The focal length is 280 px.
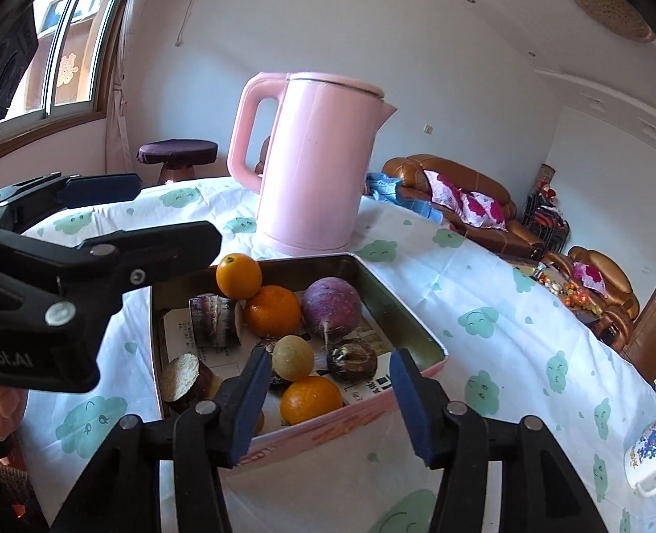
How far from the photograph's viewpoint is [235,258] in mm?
191

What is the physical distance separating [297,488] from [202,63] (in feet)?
8.294

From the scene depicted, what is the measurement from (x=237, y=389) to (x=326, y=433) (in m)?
0.088

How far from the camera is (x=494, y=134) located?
269.3cm

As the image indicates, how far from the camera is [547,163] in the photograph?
3153 mm

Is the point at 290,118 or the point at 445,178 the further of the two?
the point at 445,178

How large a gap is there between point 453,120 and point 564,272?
2122 millimetres

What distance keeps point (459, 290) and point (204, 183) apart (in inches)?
17.02

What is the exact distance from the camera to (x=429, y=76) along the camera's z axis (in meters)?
2.162

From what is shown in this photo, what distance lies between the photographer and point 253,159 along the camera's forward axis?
2214mm

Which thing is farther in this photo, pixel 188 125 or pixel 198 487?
pixel 188 125

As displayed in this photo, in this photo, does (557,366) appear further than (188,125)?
No

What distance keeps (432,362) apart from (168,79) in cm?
252.7

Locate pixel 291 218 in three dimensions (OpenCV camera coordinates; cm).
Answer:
(-4.4, -5.8, 32.8)

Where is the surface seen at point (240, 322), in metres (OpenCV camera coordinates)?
(-0.069, 0.043, 0.205)

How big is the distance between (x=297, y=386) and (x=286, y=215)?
0.224 metres

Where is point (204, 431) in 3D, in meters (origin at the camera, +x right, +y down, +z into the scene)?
(-0.035, 0.045, 0.061)

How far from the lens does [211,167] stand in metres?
2.117

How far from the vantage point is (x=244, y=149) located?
0.334 meters

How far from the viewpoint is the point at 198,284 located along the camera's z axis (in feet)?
0.700

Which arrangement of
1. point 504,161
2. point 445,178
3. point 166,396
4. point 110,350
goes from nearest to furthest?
point 166,396 < point 110,350 < point 445,178 < point 504,161

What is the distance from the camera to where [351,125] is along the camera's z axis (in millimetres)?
275

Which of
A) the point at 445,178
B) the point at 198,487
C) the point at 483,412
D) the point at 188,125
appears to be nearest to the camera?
the point at 198,487
